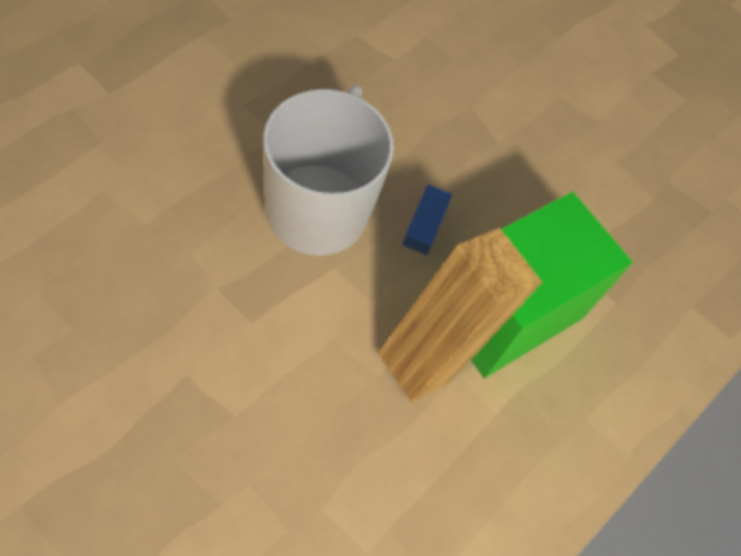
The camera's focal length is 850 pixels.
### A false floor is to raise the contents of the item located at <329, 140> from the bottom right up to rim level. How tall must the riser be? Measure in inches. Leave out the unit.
3.7

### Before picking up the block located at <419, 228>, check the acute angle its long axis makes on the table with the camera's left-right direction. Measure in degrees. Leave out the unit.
69

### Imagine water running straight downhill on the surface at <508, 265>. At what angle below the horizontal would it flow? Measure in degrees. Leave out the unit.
14

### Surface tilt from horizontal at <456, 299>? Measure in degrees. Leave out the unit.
76

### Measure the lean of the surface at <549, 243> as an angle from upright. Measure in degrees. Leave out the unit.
90

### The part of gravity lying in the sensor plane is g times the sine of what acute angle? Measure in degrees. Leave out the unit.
28

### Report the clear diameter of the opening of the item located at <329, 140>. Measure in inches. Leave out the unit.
3.5

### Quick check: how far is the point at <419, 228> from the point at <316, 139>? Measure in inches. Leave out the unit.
4.3

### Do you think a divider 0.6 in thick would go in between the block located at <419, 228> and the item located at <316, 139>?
Yep.

